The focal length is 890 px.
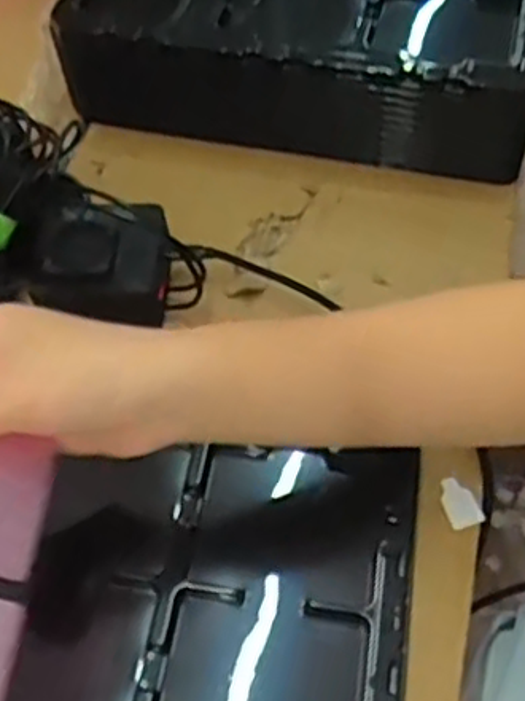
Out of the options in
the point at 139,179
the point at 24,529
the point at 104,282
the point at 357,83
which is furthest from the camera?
the point at 139,179

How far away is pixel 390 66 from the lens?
1.873 ft

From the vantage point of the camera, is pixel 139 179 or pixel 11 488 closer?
pixel 11 488

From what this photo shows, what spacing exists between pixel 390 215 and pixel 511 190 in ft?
0.286

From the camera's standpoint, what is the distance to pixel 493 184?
61.5 cm

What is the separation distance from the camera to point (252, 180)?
633 millimetres

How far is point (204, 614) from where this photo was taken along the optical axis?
0.457m

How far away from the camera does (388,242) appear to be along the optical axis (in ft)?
1.935

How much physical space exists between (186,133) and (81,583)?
1.071 feet

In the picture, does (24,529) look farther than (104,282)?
No

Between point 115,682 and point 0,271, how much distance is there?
0.848 ft

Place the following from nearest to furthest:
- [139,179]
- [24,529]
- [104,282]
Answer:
[24,529] → [104,282] → [139,179]

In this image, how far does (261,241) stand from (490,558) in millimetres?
582

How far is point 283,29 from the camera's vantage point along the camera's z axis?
27.11 inches

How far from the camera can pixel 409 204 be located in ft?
1.994

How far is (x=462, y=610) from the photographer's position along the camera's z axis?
0.485m

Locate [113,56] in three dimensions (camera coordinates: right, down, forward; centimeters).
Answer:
(-10.8, -21.4, 63.1)

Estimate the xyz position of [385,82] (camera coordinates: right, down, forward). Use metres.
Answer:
(0.082, -0.179, 0.577)

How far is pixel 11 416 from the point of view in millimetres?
369

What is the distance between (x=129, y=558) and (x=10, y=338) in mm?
225

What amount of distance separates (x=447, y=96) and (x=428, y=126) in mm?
31

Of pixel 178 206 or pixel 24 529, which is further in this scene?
pixel 178 206

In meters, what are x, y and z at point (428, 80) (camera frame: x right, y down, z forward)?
(0.109, -0.177, 0.568)
